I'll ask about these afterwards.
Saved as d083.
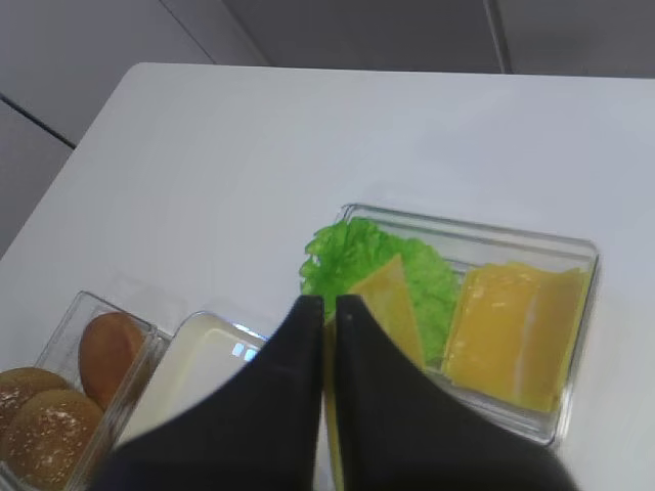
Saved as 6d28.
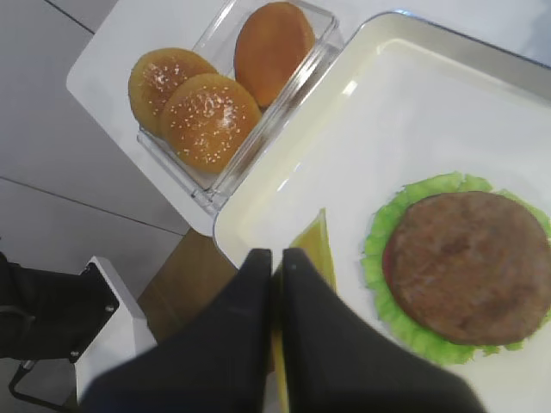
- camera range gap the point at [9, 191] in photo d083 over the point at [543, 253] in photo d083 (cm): 64
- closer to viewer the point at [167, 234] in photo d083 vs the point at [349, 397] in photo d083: point at [349, 397] in photo d083
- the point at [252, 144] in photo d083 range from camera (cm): 62
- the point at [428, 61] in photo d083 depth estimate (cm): 103
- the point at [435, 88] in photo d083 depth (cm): 53
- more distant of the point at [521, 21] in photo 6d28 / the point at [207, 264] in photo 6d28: point at [207, 264] in photo 6d28
